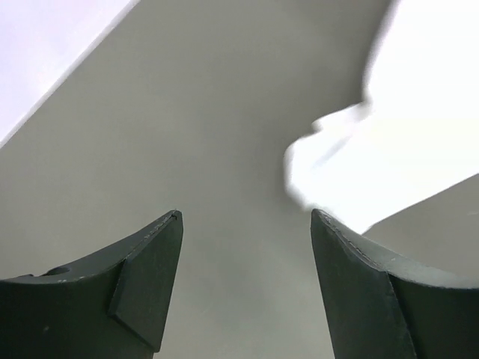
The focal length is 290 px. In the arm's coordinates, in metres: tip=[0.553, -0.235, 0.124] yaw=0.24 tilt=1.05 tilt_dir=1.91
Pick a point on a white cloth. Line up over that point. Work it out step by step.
White cloth: at (385, 153)
Spot straight below the gripper: (267, 222)
Error right in the image ≈ 0.092 m
Error up in the image ≈ 0.051 m
Image right, in the arm's axes = (cos(yaw), sin(yaw)) = (cos(0.24), sin(0.24)) = (0.971, 0.238)
Image up, in the arm's axes = (-sin(yaw), cos(yaw)) = (-0.238, 0.971)
Move = error right × image right + error up × image up = 0.092 × (0.971, 0.238) + 0.051 × (-0.238, 0.971) = (0.077, 0.071) m
Target = tip + move = (0.553, -0.235) + (0.077, 0.071) = (0.630, -0.164) m
Length of the move = √(0.077² + 0.071²) = 0.105 m
Lined up already (within 0.02 m)? 0.105 ≥ 0.02, so no
